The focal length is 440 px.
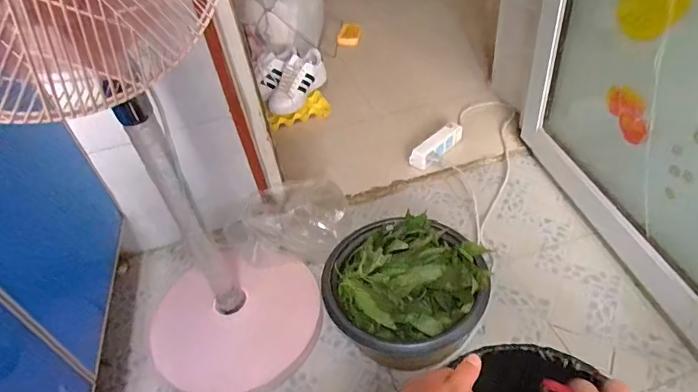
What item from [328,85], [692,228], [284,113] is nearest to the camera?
[692,228]

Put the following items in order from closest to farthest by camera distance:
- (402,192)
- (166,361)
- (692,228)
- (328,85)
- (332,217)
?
(692,228), (166,361), (332,217), (402,192), (328,85)

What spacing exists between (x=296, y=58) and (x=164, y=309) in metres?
0.858

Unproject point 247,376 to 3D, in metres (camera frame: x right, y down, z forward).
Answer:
(-0.178, 0.317, 0.777)

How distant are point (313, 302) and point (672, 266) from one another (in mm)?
619

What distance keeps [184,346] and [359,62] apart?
1171mm

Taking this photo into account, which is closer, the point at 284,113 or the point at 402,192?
the point at 402,192

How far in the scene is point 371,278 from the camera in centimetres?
74.5

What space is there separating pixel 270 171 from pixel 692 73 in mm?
788

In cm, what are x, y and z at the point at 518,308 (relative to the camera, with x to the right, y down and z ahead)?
(32.2, 21.5, 84.4)

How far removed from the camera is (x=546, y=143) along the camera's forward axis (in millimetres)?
1087

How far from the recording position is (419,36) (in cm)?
175.5

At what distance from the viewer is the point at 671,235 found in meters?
0.731

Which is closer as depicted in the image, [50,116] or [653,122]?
[50,116]

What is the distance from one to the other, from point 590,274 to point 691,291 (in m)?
0.187

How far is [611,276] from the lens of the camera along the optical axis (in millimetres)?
865

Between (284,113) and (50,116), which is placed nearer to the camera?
(50,116)

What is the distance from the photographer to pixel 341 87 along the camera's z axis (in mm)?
1507

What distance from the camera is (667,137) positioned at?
2.296 feet

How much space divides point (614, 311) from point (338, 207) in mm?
572

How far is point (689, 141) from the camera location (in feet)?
2.167

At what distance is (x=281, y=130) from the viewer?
1.355 metres

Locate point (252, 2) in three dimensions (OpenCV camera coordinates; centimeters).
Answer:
(-33.9, -67.8, 155.7)
